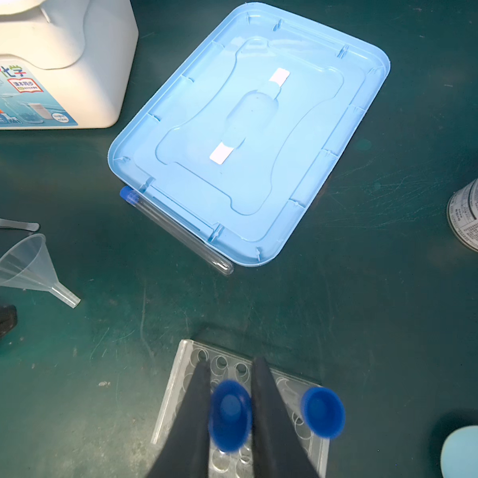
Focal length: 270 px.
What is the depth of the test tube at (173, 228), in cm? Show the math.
Real span: about 16.0 cm
Endpoints: (121, 190), (232, 272)
Apparent span = sqrt((232 - 121)^2 + (272 - 190)^2) = 138 px
Depth = focal length * real span / apparent span = 270 * 16.0 / 138 = 31.3 cm
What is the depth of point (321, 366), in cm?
25.0
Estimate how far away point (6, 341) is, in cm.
28.1
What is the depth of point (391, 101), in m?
0.35
